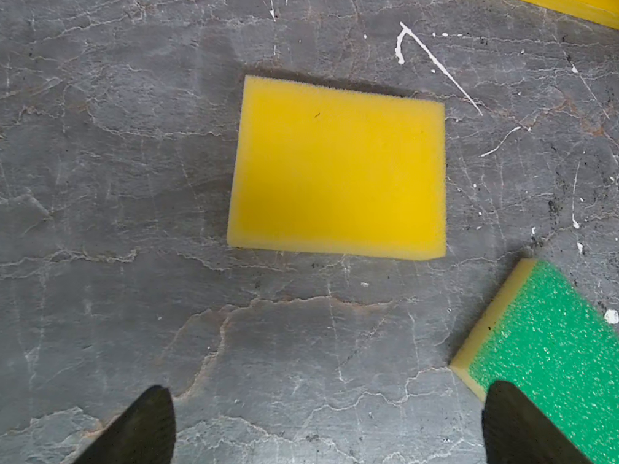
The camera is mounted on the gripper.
[request] A person stands across from the camera looking straight at it. To that person, is the yellow foam sponge at 341,157 on the left or right side of the bright green rectangular sponge at 542,341? Format: JSON
[reply] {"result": "right"}
[request] With a horizontal ruler's zero at the left edge of the photo, which has the larger reading, the yellow foam sponge at 341,157 or the bright green rectangular sponge at 542,341? Format: JSON
[reply] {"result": "the bright green rectangular sponge"}
[request] If rows were numbered upward starting from the bottom edge, which of the yellow foam sponge at 341,157 or the bright green rectangular sponge at 542,341 would be in a lower-numbered row? Format: JSON
[reply] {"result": "the bright green rectangular sponge"}
